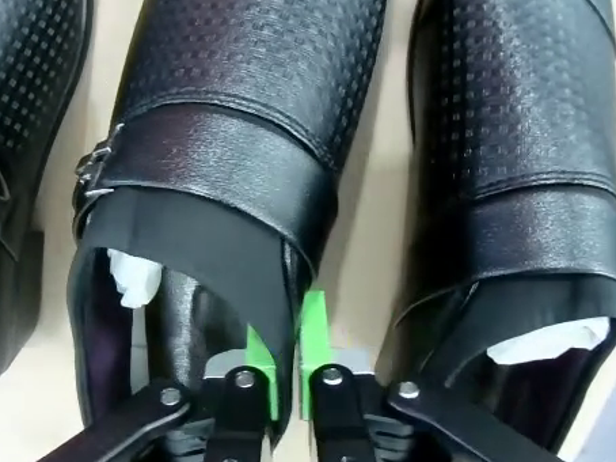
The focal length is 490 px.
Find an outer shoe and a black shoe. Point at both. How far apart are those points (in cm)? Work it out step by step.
Outer shoe: pixel (208, 184), depth: about 11.1 cm
Black shoe: pixel (521, 245), depth: about 11.3 cm
Offset in the image plane: about 7.8 cm
Depth offset = 11.3 - 11.1 = 0.2 cm
Straight-line distance = sqrt(offset in the image plane^2 + depth offset^2) = sqrt(7.8^2 + 0.2^2) = 7.8 cm
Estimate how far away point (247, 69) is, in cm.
12.7
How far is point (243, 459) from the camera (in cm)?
7.6
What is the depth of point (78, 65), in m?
0.188
